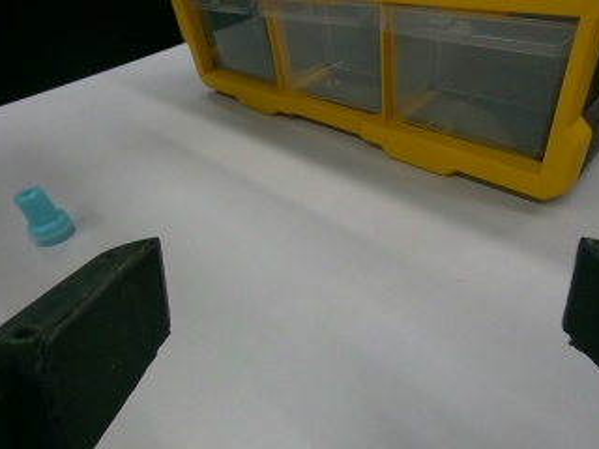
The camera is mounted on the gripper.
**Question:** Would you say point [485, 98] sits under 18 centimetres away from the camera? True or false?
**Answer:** false

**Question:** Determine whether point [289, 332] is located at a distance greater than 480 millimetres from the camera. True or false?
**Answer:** false

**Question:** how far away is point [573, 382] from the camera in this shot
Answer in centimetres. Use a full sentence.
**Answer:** The distance between the lens and point [573, 382] is 15.7 centimetres.

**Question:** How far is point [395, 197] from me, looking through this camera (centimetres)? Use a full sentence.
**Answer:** Looking through the camera, point [395, 197] is about 27.1 centimetres away.

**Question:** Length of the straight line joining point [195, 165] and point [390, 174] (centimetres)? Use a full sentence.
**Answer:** Point [195, 165] and point [390, 174] sit about 16.3 centimetres from each other.

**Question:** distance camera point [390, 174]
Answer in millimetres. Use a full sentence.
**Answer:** Looking through the camera, point [390, 174] is about 293 millimetres away.

